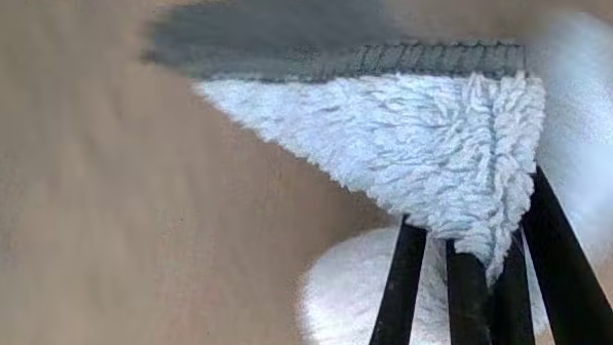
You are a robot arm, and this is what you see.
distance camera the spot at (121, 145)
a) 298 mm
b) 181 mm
a

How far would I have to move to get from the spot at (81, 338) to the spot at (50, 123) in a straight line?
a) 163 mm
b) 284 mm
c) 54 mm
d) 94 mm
d

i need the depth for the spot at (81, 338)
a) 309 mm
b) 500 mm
a

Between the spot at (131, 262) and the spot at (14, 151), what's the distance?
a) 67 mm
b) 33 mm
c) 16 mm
a

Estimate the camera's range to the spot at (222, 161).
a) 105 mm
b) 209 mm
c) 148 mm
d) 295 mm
d

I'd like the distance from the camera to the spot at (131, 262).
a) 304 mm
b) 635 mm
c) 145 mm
a

